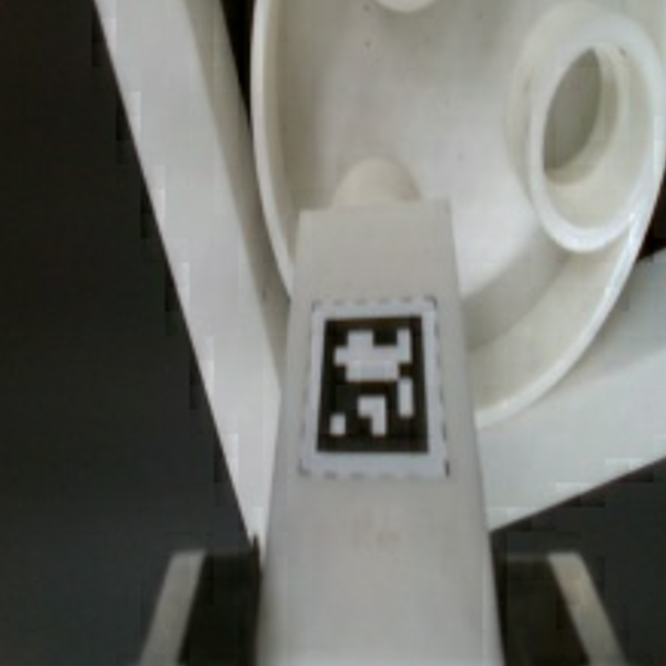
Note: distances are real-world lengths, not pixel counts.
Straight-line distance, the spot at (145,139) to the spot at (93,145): 4 centimetres.
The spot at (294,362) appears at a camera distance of 9 centimetres.
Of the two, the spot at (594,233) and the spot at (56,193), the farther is the spot at (56,193).
